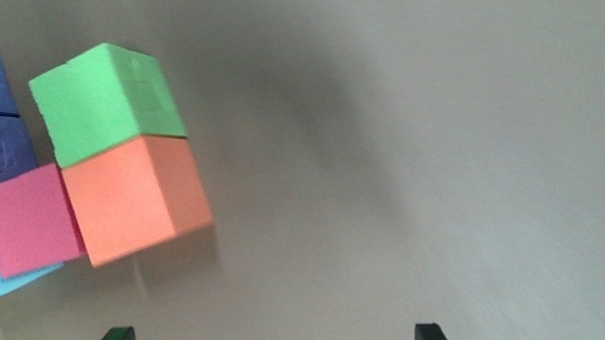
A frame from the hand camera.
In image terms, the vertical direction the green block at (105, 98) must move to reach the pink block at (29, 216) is down.
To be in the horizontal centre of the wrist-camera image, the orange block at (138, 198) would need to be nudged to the right.
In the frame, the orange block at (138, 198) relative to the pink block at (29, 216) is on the right.
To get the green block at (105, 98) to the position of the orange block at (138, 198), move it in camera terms 2cm to the right, 6cm down and 0cm back.
